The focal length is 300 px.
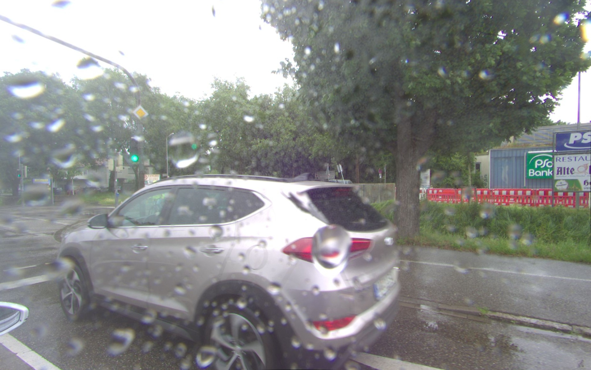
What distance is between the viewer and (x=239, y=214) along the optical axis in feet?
7.95

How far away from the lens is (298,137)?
144 feet

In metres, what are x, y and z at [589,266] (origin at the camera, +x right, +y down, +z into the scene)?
(5.45, 1.35, 5.60)

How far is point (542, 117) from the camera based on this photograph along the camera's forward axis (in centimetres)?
633

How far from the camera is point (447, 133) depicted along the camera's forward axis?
23.7 ft

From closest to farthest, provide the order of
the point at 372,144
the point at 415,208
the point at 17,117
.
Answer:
the point at 415,208 → the point at 372,144 → the point at 17,117

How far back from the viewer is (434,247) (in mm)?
7053

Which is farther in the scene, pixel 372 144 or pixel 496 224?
pixel 496 224

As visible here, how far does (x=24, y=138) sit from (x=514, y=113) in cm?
4466

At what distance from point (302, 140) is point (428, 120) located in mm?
37374

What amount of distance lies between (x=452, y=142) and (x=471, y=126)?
0.67 metres

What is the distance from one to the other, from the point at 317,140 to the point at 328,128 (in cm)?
3850

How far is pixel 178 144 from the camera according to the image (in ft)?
133

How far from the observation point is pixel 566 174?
40.0 feet

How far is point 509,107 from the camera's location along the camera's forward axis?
22.4 ft

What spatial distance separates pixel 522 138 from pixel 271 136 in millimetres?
44971

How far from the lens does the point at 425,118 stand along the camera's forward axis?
287 inches

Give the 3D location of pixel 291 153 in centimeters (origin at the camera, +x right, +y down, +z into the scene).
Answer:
(-74, -541, 4571)

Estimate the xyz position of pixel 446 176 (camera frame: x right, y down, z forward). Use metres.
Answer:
(14.87, -1.36, 29.91)

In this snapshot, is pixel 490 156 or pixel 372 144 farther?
pixel 490 156

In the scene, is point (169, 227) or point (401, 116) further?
point (401, 116)

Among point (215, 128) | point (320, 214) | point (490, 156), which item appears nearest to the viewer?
point (320, 214)

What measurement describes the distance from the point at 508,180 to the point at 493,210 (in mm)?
16554
